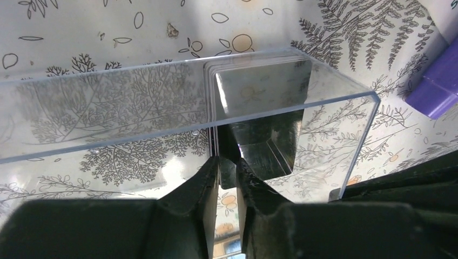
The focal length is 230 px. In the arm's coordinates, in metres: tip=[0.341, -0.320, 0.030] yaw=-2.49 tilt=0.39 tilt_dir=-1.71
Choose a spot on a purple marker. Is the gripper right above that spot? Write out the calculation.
Purple marker: at (433, 98)
Going straight down, the gripper lands at: (226, 161)
Offset right in the image: about 0.150 m
Offset up in the image: about 0.028 m
Image right, in the arm's axes = (cos(yaw), sin(yaw)) = (cos(-2.49), sin(-2.49)) = (-0.795, -0.606)
Image up, in the arm's axes = (-sin(yaw), cos(yaw)) = (0.606, -0.795)
Move = offset right * image right + offset up * image up = 0.150 * (-0.795, -0.606) + 0.028 * (0.606, -0.795) = (-0.102, -0.113) m
New position = tip + move = (0.341, -0.320) + (-0.102, -0.113) = (0.239, -0.433) m
Distance to move = sqrt((-0.102)^2 + (-0.113)^2) = 0.152 m
Lined up (within 0.02 m)? 0.152 >= 0.02, so no
